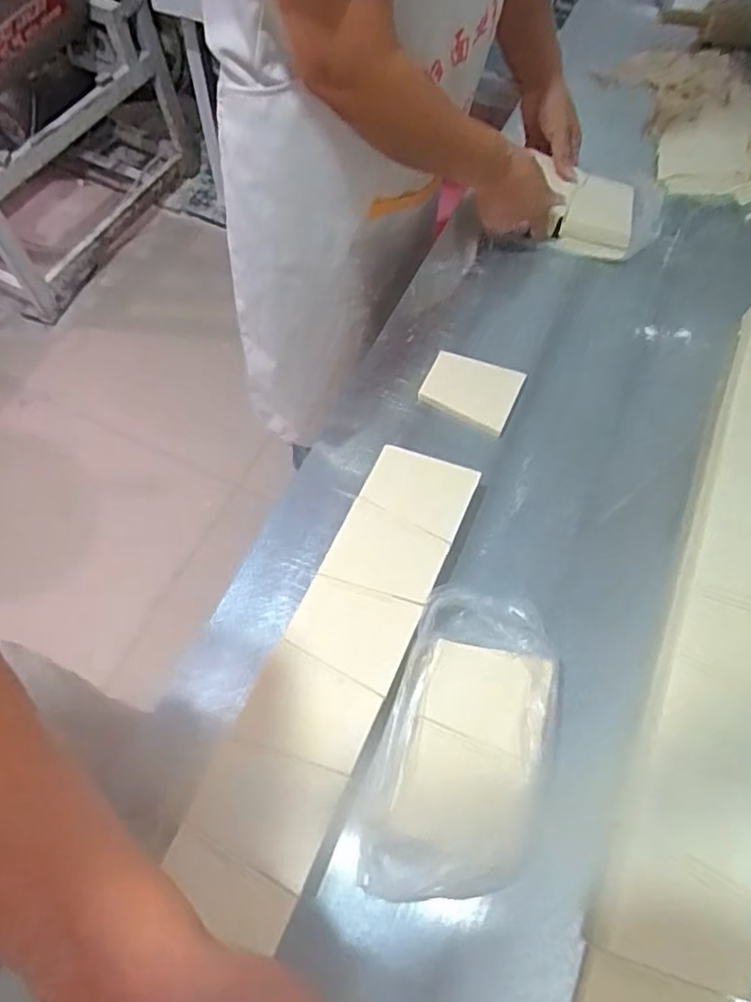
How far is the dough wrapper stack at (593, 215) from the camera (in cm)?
82.6
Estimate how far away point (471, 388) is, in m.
0.690
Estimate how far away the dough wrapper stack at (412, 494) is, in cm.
62.8
